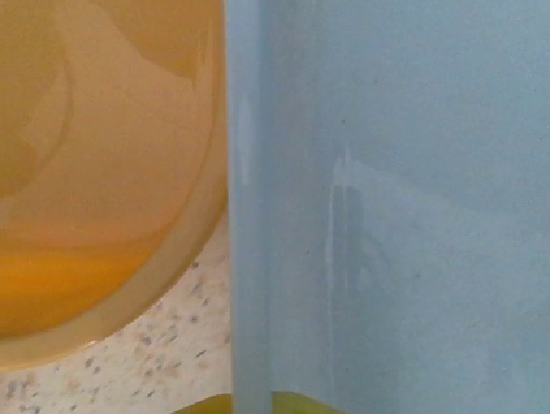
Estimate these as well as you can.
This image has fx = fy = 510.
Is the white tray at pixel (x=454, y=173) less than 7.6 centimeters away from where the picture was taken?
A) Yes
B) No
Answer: B
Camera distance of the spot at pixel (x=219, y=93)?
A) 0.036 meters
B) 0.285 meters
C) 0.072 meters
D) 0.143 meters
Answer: D
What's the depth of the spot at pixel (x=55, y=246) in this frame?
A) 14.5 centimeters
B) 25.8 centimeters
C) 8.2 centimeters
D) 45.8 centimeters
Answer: A
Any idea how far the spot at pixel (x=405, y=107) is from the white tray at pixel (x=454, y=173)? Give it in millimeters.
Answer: 22 millimeters
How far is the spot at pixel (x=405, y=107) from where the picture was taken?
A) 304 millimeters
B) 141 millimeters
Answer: B
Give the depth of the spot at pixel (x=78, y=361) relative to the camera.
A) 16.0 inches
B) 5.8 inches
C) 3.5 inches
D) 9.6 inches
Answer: B
